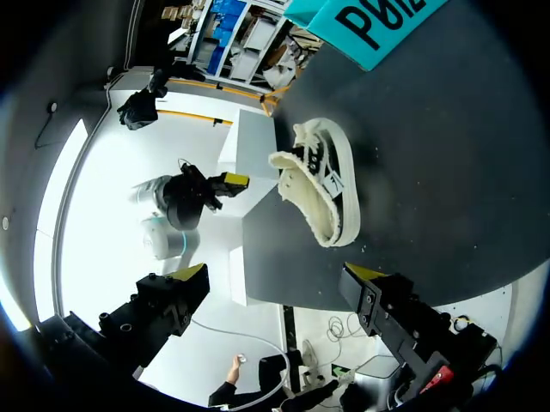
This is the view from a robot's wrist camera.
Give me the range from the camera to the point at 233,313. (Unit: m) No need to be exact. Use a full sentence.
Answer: The depth of the point at 233,313 is 1.41 meters.
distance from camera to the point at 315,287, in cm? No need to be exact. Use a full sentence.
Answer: The distance between the lens and the point at 315,287 is 35 centimeters.
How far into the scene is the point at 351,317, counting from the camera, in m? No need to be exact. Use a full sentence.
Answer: The estimated depth of the point at 351,317 from the camera is 1.00 meters.
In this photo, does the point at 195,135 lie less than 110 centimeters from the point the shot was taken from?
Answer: No
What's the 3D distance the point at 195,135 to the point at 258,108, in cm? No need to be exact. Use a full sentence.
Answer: From the point at 195,135 to the point at 258,108 it is 96 centimeters.
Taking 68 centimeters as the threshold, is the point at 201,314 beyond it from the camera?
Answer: Yes
